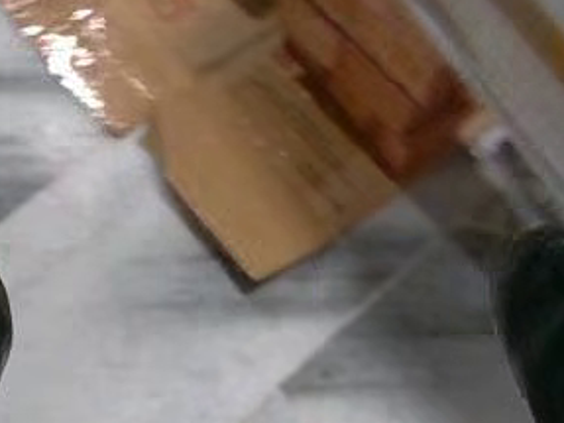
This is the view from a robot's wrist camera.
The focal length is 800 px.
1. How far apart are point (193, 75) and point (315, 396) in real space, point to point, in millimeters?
roughly 358 mm
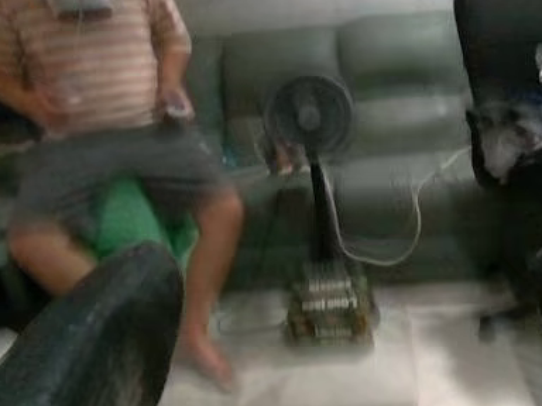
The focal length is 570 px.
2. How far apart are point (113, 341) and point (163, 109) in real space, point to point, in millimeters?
roughly 1365 mm
